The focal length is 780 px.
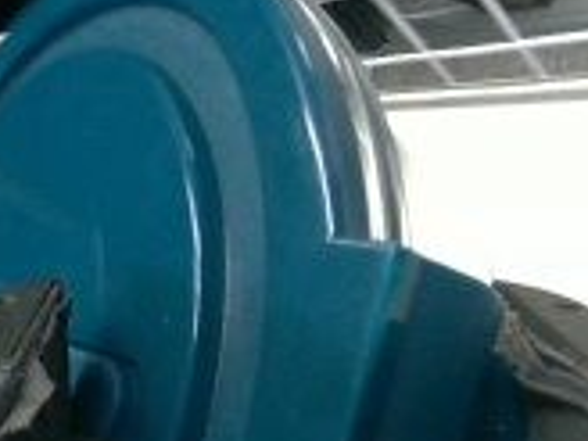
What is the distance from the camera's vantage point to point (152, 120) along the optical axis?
11.6 cm

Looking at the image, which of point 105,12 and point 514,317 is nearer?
point 514,317

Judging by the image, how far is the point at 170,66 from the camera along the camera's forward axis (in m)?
0.124

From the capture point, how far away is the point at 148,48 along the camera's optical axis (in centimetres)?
13.5

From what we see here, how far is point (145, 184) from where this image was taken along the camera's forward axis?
0.109 m

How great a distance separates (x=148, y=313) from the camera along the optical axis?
0.095 m

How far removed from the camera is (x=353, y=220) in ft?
0.268

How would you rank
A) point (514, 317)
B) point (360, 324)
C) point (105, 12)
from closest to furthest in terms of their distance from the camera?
point (360, 324), point (514, 317), point (105, 12)

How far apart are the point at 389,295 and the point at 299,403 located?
0.045ft

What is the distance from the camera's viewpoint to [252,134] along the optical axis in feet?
0.311

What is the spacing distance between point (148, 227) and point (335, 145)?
3.0cm

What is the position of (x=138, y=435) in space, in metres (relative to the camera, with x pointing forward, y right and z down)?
(0.089, -0.019, 0.026)

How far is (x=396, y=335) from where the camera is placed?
73mm

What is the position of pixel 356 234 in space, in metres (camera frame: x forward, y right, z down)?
(0.081, 0.006, 0.002)

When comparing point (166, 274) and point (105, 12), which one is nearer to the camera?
point (166, 274)

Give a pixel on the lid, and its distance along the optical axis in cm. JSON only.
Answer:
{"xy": [134, 224], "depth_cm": 10.7}
